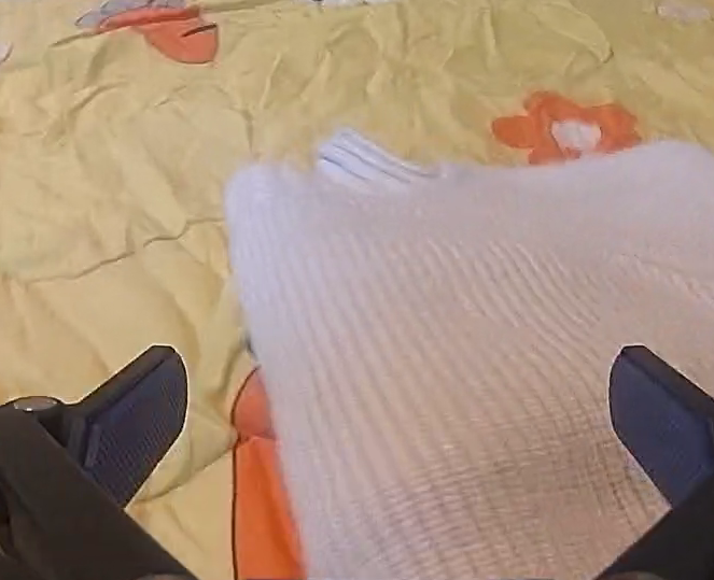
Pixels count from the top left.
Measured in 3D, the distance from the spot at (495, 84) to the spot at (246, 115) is 16.7 cm.
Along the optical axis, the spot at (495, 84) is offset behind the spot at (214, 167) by 8.5 cm.
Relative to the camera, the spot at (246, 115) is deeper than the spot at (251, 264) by 17.6 cm.
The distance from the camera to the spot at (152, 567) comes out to 7.0 cm.
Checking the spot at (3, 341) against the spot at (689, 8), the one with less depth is the spot at (3, 341).
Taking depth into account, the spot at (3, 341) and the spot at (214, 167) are 16.3 cm apart.
